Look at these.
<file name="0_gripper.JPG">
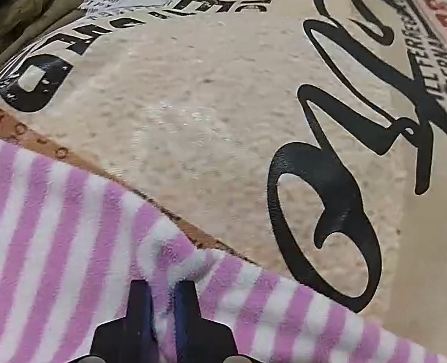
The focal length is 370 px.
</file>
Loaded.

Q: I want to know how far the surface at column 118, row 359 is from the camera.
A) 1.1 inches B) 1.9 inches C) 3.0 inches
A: C) 3.0 inches
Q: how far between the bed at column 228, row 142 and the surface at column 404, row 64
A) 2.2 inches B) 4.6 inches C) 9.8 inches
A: B) 4.6 inches
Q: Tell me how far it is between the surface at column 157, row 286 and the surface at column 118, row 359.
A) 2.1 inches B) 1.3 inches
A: B) 1.3 inches
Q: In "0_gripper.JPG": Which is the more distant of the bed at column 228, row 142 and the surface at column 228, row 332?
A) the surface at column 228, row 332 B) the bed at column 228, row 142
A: B) the bed at column 228, row 142
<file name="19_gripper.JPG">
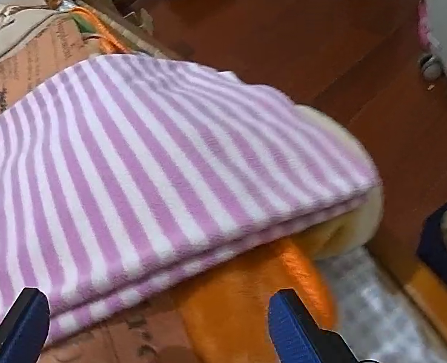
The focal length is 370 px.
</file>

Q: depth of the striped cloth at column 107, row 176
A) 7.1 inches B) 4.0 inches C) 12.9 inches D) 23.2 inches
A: A) 7.1 inches
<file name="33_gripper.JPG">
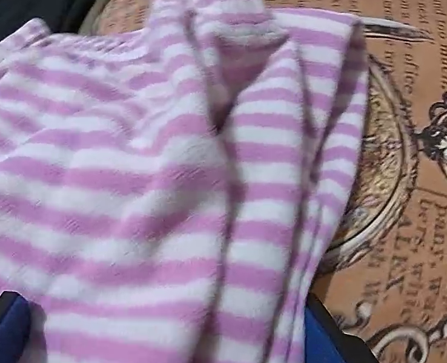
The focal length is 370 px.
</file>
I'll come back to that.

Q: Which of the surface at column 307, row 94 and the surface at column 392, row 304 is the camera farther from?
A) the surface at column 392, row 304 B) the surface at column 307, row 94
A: B) the surface at column 307, row 94
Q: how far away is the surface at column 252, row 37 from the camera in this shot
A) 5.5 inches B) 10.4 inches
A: A) 5.5 inches
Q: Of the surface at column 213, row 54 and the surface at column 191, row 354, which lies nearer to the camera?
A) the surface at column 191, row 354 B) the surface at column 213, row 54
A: A) the surface at column 191, row 354
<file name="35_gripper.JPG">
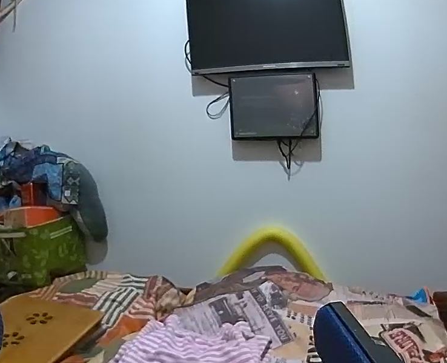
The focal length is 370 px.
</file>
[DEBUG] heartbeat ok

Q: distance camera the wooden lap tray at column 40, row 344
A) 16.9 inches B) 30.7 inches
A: B) 30.7 inches
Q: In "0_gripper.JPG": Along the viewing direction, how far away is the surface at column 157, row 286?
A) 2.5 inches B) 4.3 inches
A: B) 4.3 inches
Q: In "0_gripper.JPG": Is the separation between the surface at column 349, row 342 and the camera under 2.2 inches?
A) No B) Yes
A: A) No
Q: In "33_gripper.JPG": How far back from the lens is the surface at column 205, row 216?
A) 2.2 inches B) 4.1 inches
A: B) 4.1 inches
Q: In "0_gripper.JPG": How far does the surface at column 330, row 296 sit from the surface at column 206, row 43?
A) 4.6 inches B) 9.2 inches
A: A) 4.6 inches
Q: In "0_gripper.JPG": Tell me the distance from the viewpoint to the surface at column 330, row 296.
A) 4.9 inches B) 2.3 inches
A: A) 4.9 inches
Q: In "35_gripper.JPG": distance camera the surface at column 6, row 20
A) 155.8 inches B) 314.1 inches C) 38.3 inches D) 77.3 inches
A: D) 77.3 inches
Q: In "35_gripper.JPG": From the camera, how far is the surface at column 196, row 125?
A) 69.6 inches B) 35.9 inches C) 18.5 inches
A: A) 69.6 inches
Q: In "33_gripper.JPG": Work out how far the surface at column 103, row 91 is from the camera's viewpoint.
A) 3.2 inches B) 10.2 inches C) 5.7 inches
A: C) 5.7 inches
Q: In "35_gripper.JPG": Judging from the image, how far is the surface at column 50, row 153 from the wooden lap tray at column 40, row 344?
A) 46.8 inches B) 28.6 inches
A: A) 46.8 inches
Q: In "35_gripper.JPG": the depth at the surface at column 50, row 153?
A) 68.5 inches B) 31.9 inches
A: A) 68.5 inches
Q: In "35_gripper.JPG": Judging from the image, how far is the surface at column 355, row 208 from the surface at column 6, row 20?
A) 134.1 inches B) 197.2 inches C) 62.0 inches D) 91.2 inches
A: D) 91.2 inches
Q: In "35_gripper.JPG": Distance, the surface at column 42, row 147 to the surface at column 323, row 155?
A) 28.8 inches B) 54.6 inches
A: B) 54.6 inches
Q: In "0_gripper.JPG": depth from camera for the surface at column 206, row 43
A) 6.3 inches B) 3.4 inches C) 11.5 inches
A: A) 6.3 inches
